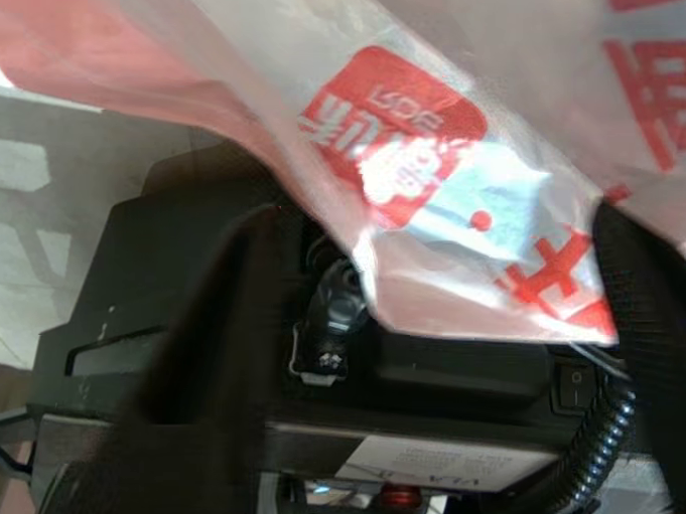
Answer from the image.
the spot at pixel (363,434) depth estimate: 30.7 centimeters
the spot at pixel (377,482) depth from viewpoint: 37.2 centimeters
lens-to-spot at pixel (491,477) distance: 35.7 centimeters
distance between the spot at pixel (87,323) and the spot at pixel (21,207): 27.5 centimeters
